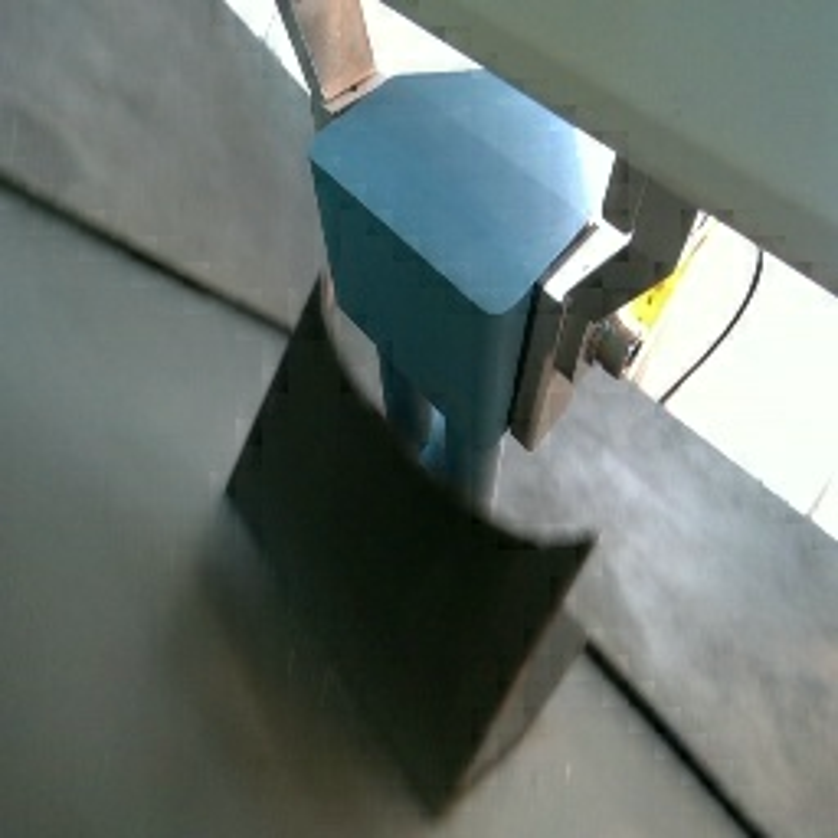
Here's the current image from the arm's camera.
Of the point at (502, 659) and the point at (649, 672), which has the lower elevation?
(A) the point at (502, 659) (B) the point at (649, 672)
(B) the point at (649, 672)
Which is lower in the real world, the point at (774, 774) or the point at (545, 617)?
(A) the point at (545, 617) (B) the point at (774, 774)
(B) the point at (774, 774)
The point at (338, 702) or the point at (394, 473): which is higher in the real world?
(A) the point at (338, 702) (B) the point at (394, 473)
(B) the point at (394, 473)
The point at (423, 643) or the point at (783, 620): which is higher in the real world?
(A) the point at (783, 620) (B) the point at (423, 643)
(A) the point at (783, 620)
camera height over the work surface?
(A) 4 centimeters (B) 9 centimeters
(B) 9 centimeters
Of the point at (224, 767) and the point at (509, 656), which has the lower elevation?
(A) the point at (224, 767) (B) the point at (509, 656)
(A) the point at (224, 767)
